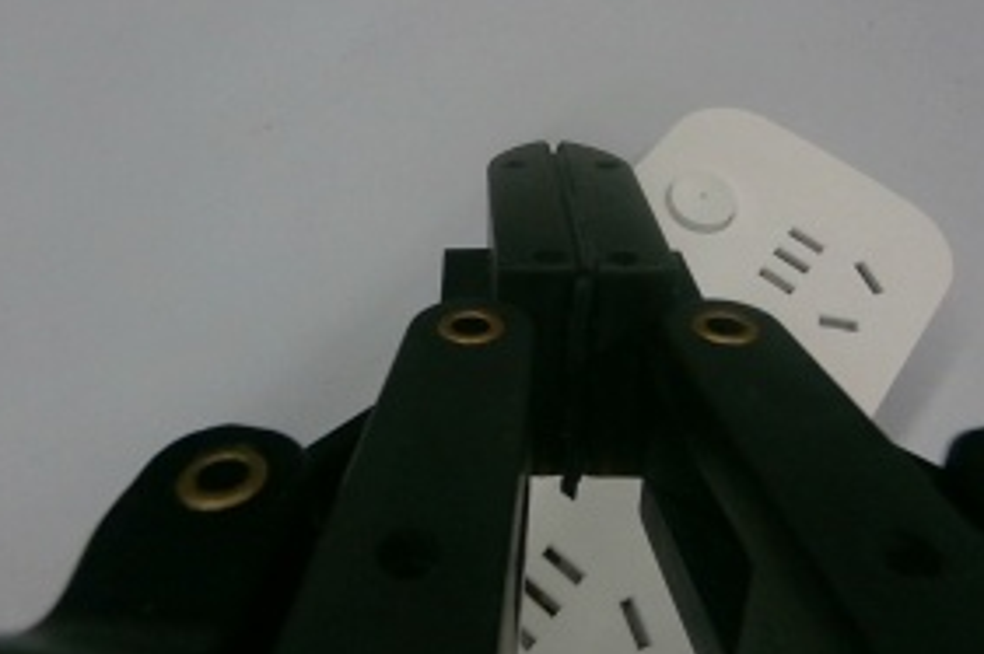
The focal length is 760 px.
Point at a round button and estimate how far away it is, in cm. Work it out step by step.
Pixel: (698, 194)
Edge pixels: (670, 187), (730, 216)
Apparent size = √((730 − 670)² + (216 − 187)²) = 67 px
Physical size ≈ 1.4 cm
Depth = focal length × physical size ÷ apparent size = 760 × 1.4 ÷ 67 = 15.9 cm
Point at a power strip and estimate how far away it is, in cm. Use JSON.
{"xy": [803, 239], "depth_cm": 16.1}
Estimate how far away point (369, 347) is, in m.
0.180
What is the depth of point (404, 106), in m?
0.220
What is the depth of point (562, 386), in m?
0.087
